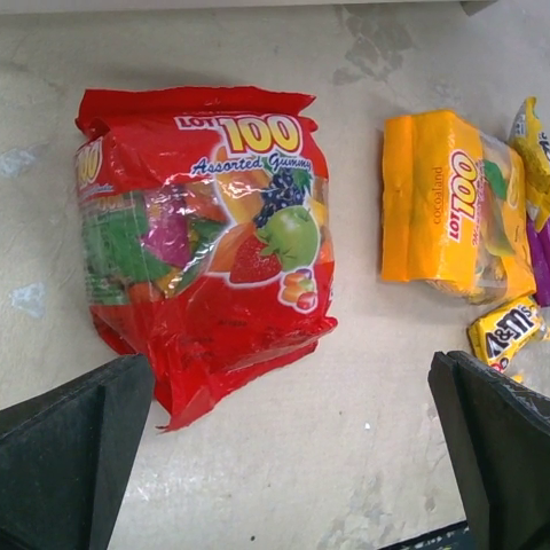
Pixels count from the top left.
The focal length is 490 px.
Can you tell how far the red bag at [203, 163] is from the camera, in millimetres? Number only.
225

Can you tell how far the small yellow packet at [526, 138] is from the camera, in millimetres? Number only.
473

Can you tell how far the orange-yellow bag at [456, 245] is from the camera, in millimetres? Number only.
359

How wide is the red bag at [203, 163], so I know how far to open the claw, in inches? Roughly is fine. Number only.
5

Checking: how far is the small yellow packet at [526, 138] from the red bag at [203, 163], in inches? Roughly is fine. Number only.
14

